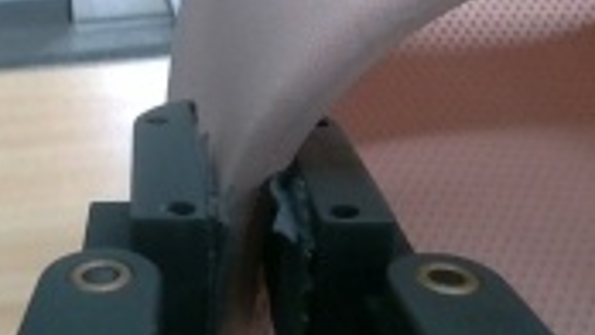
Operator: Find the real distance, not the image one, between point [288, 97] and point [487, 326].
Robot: ~0.034 m
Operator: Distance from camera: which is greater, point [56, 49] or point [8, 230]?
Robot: Point [56, 49]
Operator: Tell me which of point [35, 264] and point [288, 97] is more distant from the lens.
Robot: Point [35, 264]
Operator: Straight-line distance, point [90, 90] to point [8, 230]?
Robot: ~0.108 m
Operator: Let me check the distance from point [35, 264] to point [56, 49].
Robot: ~1.400 m
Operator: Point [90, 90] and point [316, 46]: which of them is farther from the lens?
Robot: Point [90, 90]
